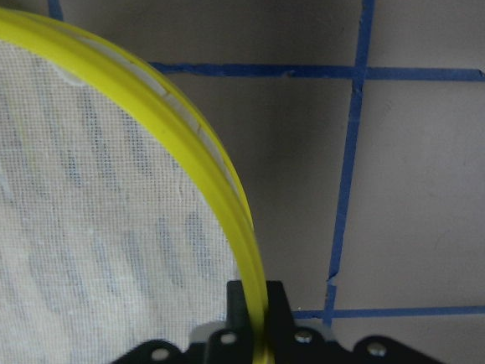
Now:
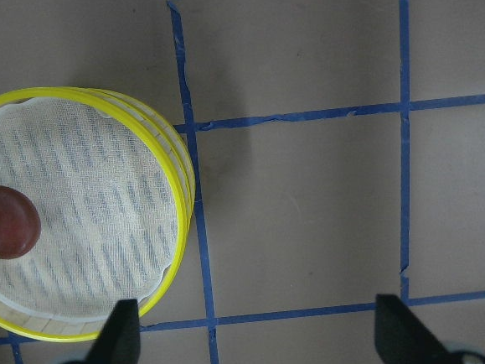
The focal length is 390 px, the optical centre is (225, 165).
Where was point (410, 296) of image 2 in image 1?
[336, 307]
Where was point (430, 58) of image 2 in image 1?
[401, 9]
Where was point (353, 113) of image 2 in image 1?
[291, 74]
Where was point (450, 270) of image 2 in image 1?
[387, 282]
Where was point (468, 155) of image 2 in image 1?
[430, 146]
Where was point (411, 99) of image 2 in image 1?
[369, 63]
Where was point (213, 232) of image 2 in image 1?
hidden
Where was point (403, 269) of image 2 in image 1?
[331, 276]
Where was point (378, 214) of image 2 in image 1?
[308, 208]
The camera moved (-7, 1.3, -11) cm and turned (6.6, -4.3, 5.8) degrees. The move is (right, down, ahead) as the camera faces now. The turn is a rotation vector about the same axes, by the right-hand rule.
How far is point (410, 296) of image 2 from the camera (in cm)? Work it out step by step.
Same point in image 1: (336, 307)
Lens distortion: small
Without the rotation = (336, 307) rotated by (-6.6, 4.3, -5.8) degrees = (392, 350)
Shift in y = 350 - 296 = 54 px
Pixels from centre = 350 - 165 = 185 px
Depth = (focal length · move down - pixels from centre · move ahead) / shift = (390 · 1.3 - 185 · (-11)) / 54 = (507 - (-2035)) / 54 = 2542 / 54 = 47.1 cm
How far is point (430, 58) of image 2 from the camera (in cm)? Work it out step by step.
Same point in image 1: (401, 9)
Lens distortion: small
Without the rotation = (401, 9) rotated by (-6.6, 4.3, -5.8) degrees = (415, 36)
Shift in y = 36 - 58 = -22 px
Pixels from centre = 36 - 165 = -129 px
Depth = (focal length · move down - pixels from centre · move ahead) / shift = (390 · 1.3 - (-129) · (-11)) / (-22) = (507 - 1419) / (-22) = -912 / (-22) = 41.5 cm
